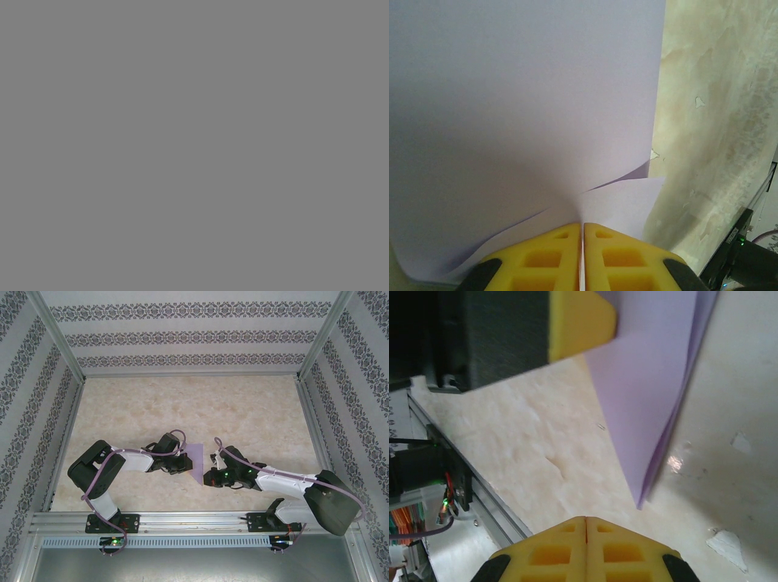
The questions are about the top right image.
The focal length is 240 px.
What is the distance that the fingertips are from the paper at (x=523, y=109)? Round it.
around 2 inches
